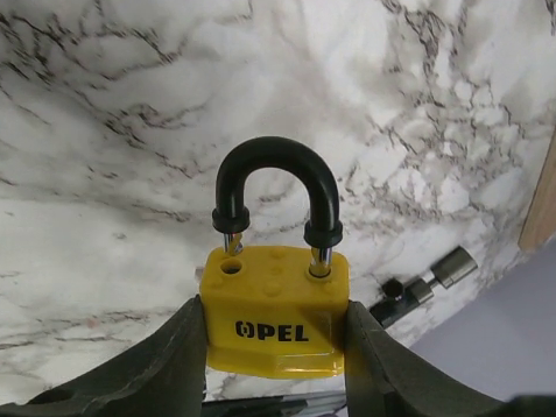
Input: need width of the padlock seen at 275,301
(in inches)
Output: 1.7 inches
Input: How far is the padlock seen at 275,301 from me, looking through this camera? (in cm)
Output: 13.0 centimetres
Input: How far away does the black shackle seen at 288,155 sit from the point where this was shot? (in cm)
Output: 11.0 centimetres
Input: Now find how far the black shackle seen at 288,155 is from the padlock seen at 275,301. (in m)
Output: 0.043 metres
